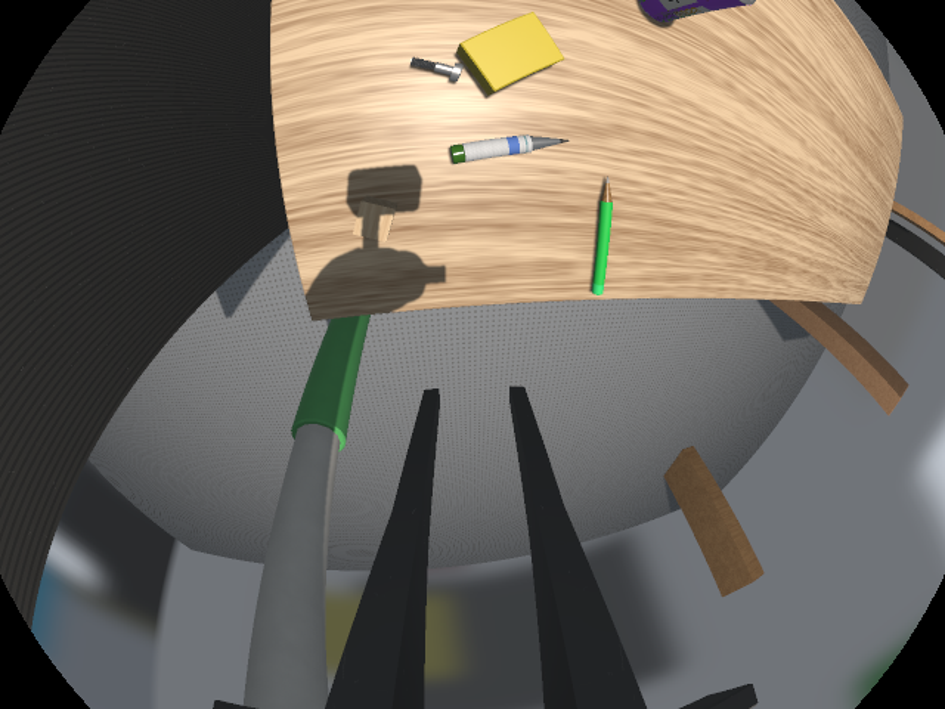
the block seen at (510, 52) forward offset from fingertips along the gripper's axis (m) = 0.188
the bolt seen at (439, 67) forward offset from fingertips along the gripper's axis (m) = 0.200
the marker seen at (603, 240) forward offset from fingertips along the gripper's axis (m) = 0.248
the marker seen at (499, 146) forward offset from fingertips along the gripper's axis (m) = 0.214
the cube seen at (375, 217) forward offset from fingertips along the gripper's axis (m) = 0.194
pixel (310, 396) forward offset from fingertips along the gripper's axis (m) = 0.276
